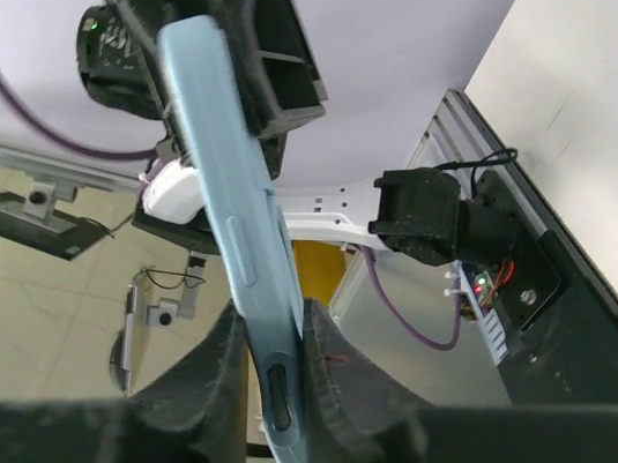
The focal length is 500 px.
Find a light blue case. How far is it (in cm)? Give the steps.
Pixel: (246, 217)
Endpoints: (186, 20), (303, 422)
Apparent size = sqrt((303 - 186)**2 + (422 - 20)**2) = 419 px
Real size ~ 9.5 cm
Depth = focal length * real size / apparent size = 500 * 9.5 / 419 = 11.3 cm
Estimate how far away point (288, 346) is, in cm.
11.7
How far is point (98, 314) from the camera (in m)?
3.03
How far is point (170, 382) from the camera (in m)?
0.08
